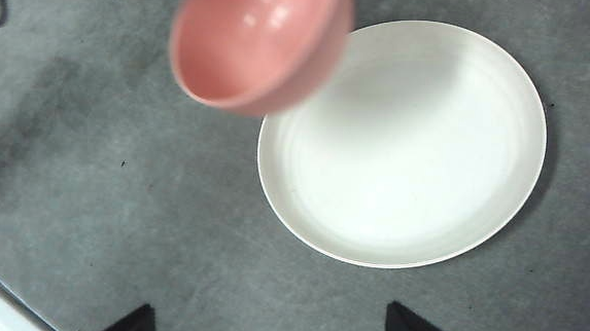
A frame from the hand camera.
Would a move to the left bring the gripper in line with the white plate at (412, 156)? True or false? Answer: False
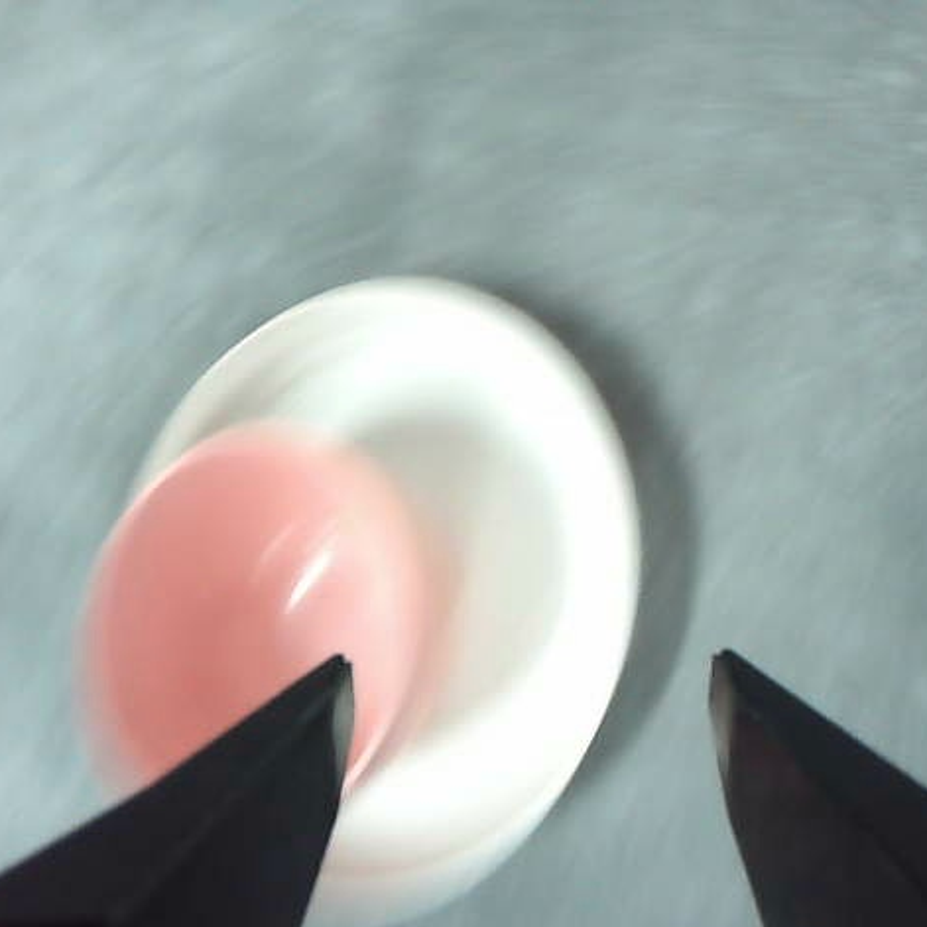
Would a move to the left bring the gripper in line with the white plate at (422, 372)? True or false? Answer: True
